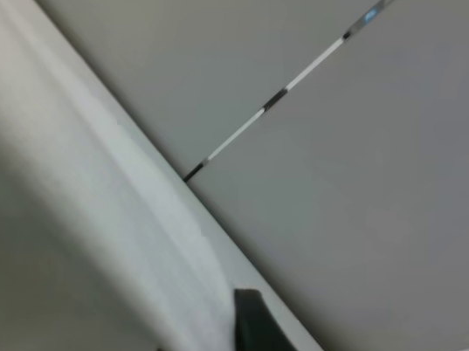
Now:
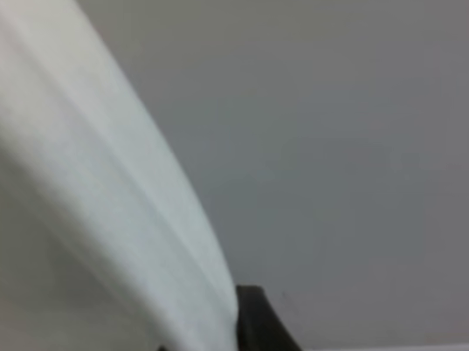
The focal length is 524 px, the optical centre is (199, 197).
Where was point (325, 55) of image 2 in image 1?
[371, 170]
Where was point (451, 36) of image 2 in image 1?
[439, 152]
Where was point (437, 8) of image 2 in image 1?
[427, 138]
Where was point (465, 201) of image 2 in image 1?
out of view
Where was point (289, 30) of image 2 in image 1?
[347, 159]
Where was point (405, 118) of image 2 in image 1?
[429, 201]
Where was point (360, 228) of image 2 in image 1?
[423, 277]
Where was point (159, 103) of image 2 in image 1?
[279, 209]
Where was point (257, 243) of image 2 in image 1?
[357, 295]
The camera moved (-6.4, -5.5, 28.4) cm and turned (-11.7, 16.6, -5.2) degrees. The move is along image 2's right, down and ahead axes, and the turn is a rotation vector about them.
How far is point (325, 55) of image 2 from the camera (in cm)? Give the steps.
In image 1: (371, 170)
Lens distortion: small
Without the rotation = (371, 170) rotated by (11.7, -16.6, 5.2) degrees = (222, 72)
Disparity in x = 222 − 325 = -103 px
Pixels from centre = 222 − 199 = 23 px
Depth = (focal length × move right − pixels from centre × move ahead) ÷ disparity = (524 × (-6.4) − 23 × 28.4) ÷ (-103) = (-3353.6 − 653.2) ÷ (-103) = -4006.8 ÷ (-103) = 38.9 cm
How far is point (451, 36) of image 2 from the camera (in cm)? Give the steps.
In image 1: (439, 152)
Lens distortion: small
Without the rotation = (439, 152) rotated by (11.7, -16.6, 5.2) degrees = (285, 63)
Disparity in x = 285 − 451 = -166 px
Pixels from centre = 285 − 199 = 86 px
Depth = (focal length × move right − pixels from centre × move ahead) ÷ disparity = (524 × (-6.4) − 86 × 28.4) ÷ (-166) = (-3353.6 − 2442.4) ÷ (-166) = -5796 ÷ (-166) = 34.9 cm
